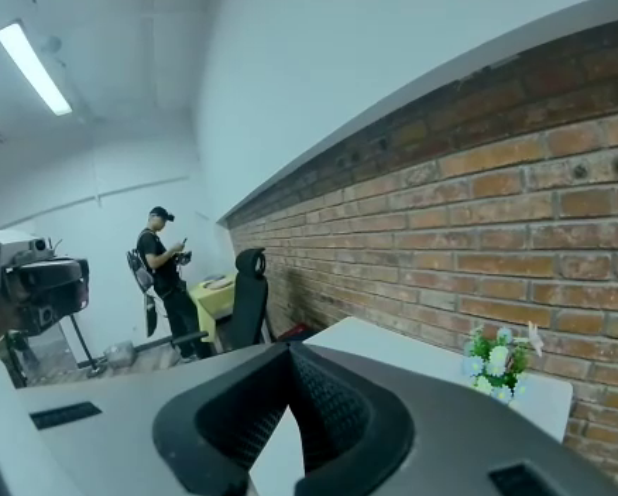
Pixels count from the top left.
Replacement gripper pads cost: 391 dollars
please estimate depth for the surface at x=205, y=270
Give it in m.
about 2.67 meters
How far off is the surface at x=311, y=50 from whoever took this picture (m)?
about 0.49 meters
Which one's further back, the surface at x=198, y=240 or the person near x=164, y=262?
the surface at x=198, y=240
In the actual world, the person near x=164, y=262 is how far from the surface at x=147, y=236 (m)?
about 0.28 meters
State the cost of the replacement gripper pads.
The replacement gripper pads cost 391 dollars.
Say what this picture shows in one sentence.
A wide-angle view from a gripper shows a room with a brick wall, a white table with a small bunch of flowers, and a person standing in the background.
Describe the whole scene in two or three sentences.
The dark jaws of a gripper fill the lower part of the view, with a white table and a small flower arrangement beyond them. A brick wall runs along the right side beneath a plain pale upper wall. In the background on the left, a person in dark clothes and a cap stands near a black chair and a table with a yellow cover, under a bright ceiling light.
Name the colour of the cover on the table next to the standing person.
Yellow
